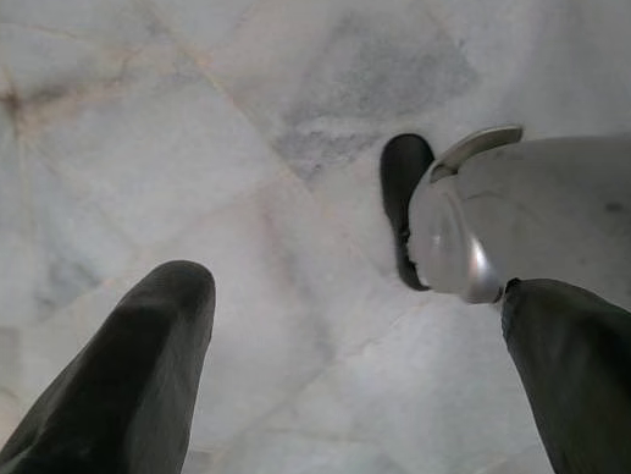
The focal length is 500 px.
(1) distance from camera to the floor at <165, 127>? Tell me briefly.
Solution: I'd estimate 632 mm.
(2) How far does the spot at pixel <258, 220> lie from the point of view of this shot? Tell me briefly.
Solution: I'd estimate 646 mm.
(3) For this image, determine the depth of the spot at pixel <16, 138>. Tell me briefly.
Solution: The spot at pixel <16, 138> sits about 647 mm away.
